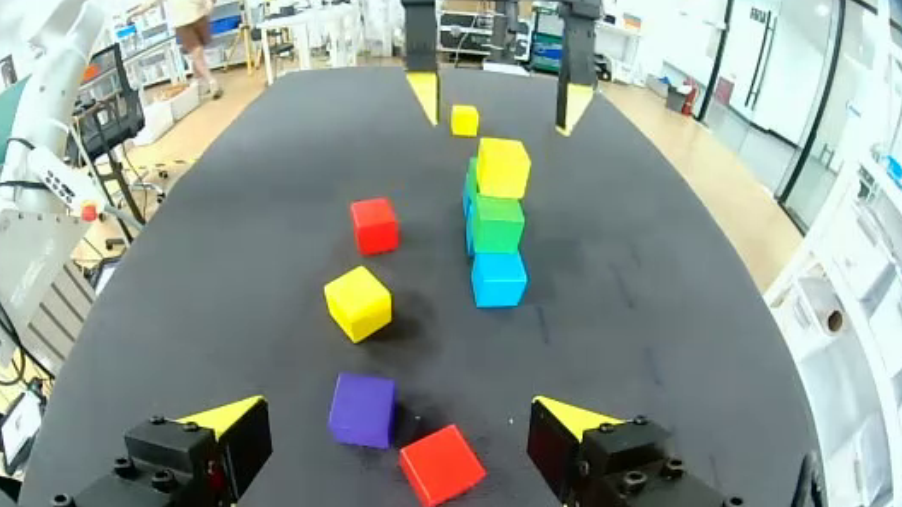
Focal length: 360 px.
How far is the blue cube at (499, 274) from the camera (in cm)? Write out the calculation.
Real size ≈ 3.6 cm
Endpoints: (499, 253), (499, 306)
Size in the image = 306 - 253 = 53 px
Depth = focal length * real size / size in the image = 360 * 3.6 / 53 = 24.5 cm
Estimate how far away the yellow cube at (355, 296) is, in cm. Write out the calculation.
Real size ≈ 4.1 cm
Endpoints: (342, 274), (376, 330)
Size in the image = sqrt((376 - 342)^2 + (330 - 274)^2) = 66 px
Depth = focal length * real size / size in the image = 360 * 4.1 / 66 = 22.4 cm
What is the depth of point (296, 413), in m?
0.19
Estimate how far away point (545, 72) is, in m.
3.38
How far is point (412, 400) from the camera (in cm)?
20.4
